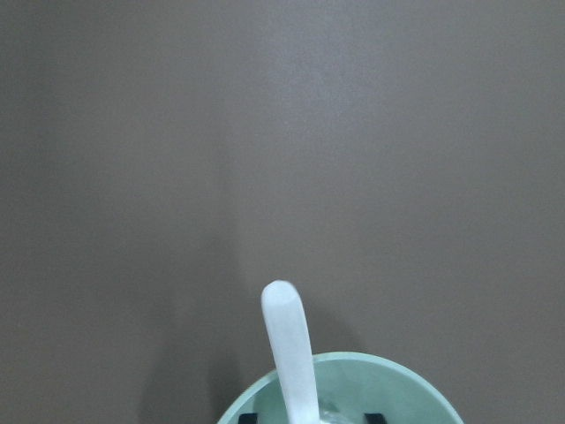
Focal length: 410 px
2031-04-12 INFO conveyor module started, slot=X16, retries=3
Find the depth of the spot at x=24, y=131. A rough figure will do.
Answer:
0.26 meters
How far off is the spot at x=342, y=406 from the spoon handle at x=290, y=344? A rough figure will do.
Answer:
0.05 meters
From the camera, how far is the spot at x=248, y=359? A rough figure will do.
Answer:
0.24 meters
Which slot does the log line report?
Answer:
X16
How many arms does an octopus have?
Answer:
Eight
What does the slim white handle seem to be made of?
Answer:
Smooth plastic or ceramic
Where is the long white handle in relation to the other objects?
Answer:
The white handle is sticking up out of the pale green round container.
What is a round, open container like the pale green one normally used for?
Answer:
It is normally used for holding food or drink.
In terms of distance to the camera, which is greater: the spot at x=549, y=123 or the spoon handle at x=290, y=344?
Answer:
the spot at x=549, y=123
